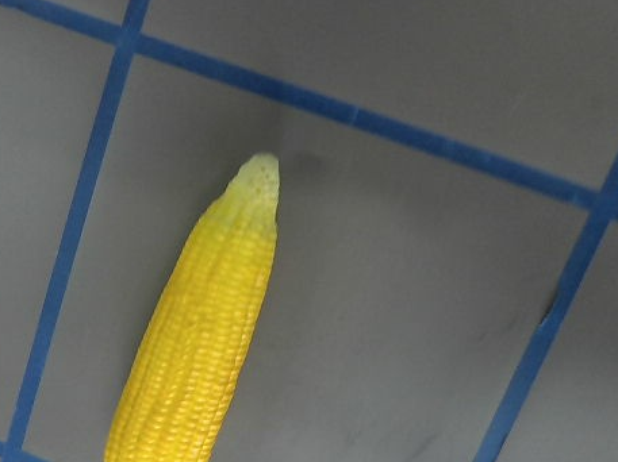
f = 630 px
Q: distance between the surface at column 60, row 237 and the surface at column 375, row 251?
16.4 cm

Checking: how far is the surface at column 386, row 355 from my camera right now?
31.4 cm

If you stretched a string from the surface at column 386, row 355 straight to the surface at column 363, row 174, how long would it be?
9.1 cm

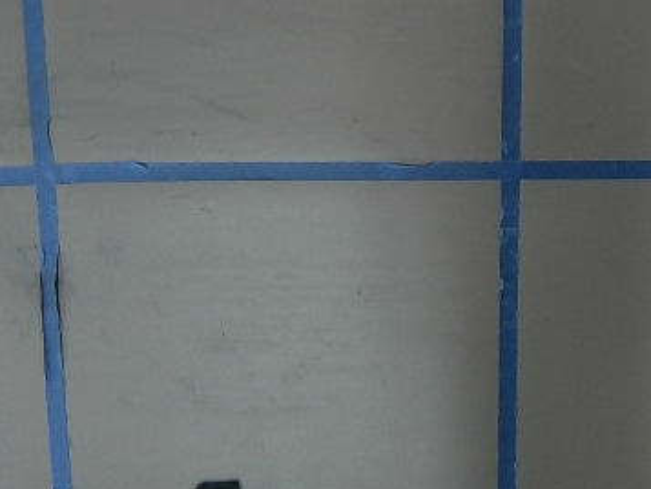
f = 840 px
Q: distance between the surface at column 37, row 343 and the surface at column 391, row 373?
18.7 cm

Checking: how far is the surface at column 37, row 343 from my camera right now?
47.1 cm

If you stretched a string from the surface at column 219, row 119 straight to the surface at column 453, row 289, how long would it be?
14.9 cm

